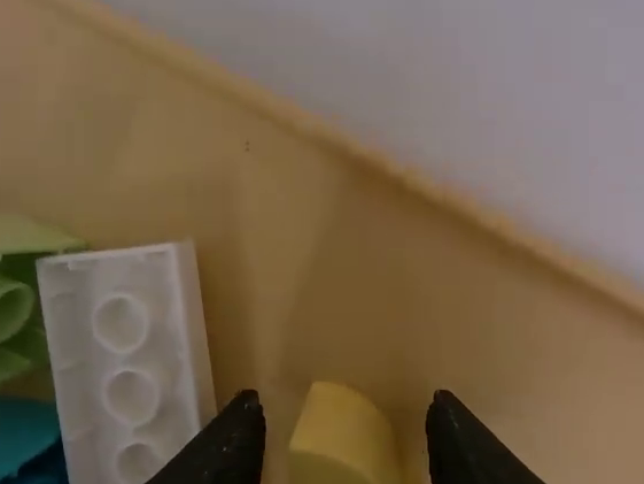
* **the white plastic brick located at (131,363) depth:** 3.7 inches
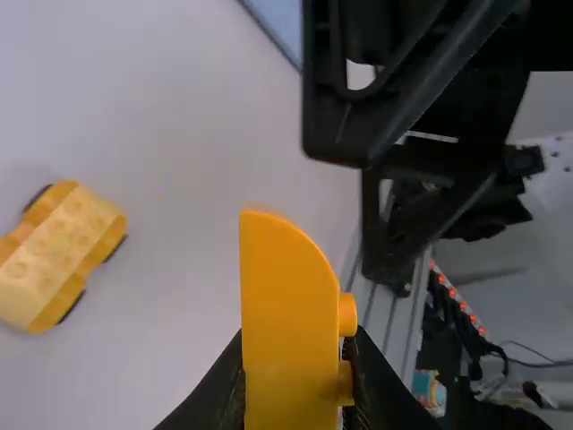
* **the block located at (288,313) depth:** 2.7 inches
